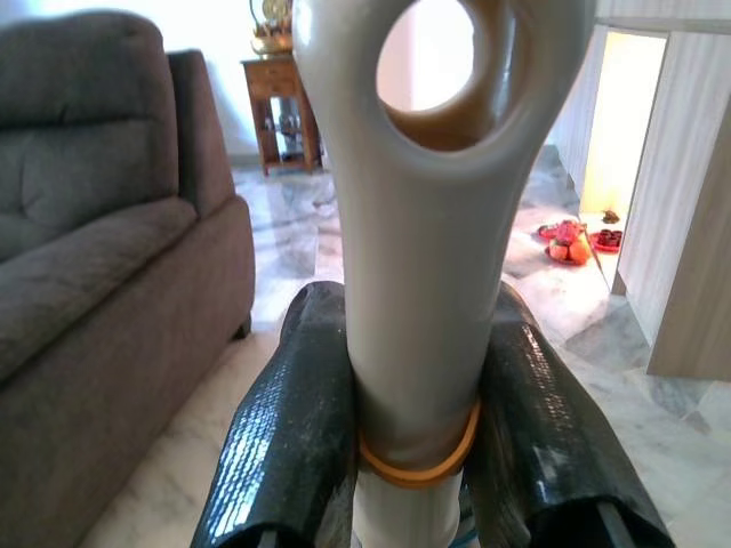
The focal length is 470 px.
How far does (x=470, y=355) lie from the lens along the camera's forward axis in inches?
2.44

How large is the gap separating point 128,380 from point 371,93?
0.987m

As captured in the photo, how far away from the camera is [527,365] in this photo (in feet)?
0.222

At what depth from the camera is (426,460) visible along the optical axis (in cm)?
6.9

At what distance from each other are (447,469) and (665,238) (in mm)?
1313

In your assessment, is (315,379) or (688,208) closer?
(315,379)

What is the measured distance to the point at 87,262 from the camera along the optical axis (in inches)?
33.85

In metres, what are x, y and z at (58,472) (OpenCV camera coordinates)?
(-0.544, 0.349, 0.815)

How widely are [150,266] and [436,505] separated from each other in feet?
3.201

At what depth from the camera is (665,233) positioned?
1163mm

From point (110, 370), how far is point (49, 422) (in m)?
0.122

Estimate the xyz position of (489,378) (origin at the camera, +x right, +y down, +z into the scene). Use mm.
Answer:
(18, 16, 69)

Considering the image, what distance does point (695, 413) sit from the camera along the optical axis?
1085 millimetres

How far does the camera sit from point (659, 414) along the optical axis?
109.0 centimetres

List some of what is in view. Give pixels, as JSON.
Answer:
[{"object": "handle", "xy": [424, 230]}]

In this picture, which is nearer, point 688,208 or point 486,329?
point 486,329

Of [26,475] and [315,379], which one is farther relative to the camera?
[26,475]

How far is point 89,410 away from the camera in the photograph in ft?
2.773
